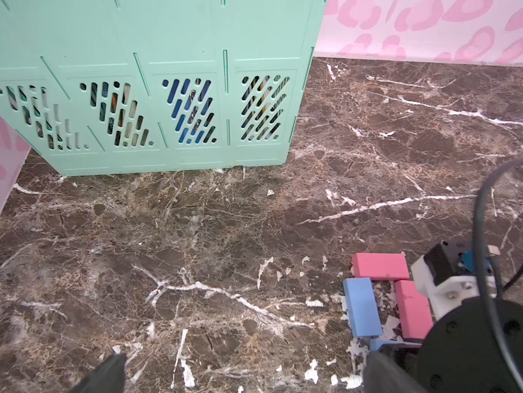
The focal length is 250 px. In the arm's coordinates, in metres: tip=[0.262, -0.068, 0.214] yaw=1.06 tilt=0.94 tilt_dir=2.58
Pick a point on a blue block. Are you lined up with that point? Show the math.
Blue block: pixel (363, 316)
Going straight down, the gripper lands at: (231, 362)
Error right in the image: about 0.147 m
Error up in the image: about 0.043 m
Image right, in the arm's axes = (cos(yaw), sin(yaw)) = (cos(1.06), sin(1.06)) = (0.489, 0.872)
Image up, in the arm's axes = (-sin(yaw), cos(yaw)) = (-0.872, 0.489)
Move = error right * image right + error up * image up = 0.147 * (0.489, 0.872) + 0.043 * (-0.872, 0.489) = (0.034, 0.149) m
New position = tip + move = (0.262, -0.068) + (0.034, 0.149) = (0.296, 0.081) m
Distance to move = sqrt(0.034^2 + 0.149^2) = 0.153 m
Lined up (within 0.02 m)? 0.153 >= 0.02, so no
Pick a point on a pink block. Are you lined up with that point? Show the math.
Pink block: pixel (416, 317)
Going straight down, the gripper lands at: (231, 362)
Error right in the image: about 0.206 m
Error up in the image: about 0.042 m
Image right, in the arm's axes = (cos(yaw), sin(yaw)) = (cos(1.06), sin(1.06)) = (0.489, 0.872)
Image up, in the arm's axes = (-sin(yaw), cos(yaw)) = (-0.872, 0.489)
Move = error right * image right + error up * image up = 0.206 * (0.489, 0.872) + 0.042 * (-0.872, 0.489) = (0.064, 0.200) m
New position = tip + move = (0.262, -0.068) + (0.064, 0.200) = (0.326, 0.132) m
Distance to move = sqrt(0.064^2 + 0.200^2) = 0.210 m
Lined up (within 0.02 m)? 0.210 >= 0.02, so no
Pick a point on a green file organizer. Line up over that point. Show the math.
Green file organizer: pixel (126, 85)
Going straight down, the gripper lands at: (231, 362)
Error right in the image: about -0.114 m
Error up in the image: about 0.233 m
Image right, in the arm's axes = (cos(yaw), sin(yaw)) = (cos(1.06), sin(1.06)) = (0.489, 0.872)
Image up, in the arm's axes = (-sin(yaw), cos(yaw)) = (-0.872, 0.489)
Move = error right * image right + error up * image up = -0.114 * (0.489, 0.872) + 0.233 * (-0.872, 0.489) = (-0.259, 0.015) m
New position = tip + move = (0.262, -0.068) + (-0.259, 0.015) = (0.003, -0.053) m
Distance to move = sqrt((-0.259)^2 + 0.015^2) = 0.259 m
Lined up before moving (within 0.02 m)? 0.259 >= 0.02, so no
